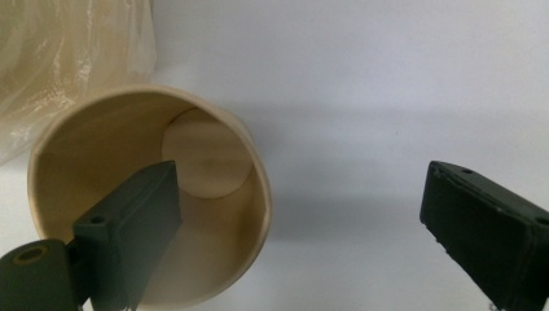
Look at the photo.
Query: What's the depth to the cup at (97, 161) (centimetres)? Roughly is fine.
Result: 11cm.
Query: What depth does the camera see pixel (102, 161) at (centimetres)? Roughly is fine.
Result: 11cm.
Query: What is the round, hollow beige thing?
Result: It is a plain beige cup lying on its side.
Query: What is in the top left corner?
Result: Clear, crinkly plastic wrapping
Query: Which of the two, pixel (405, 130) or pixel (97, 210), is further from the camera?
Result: Pixel (405, 130).
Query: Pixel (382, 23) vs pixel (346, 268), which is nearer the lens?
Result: Pixel (382, 23).
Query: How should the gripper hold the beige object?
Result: Gently, by its rim or wall, without crushing it
